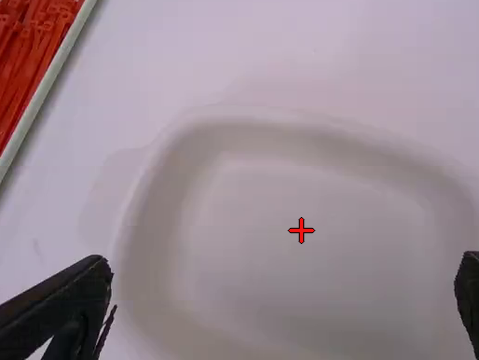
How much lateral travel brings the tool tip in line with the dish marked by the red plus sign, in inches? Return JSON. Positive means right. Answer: {"right_in": 0.4}
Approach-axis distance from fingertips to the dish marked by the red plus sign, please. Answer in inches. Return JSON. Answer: {"value_in": 4.1}
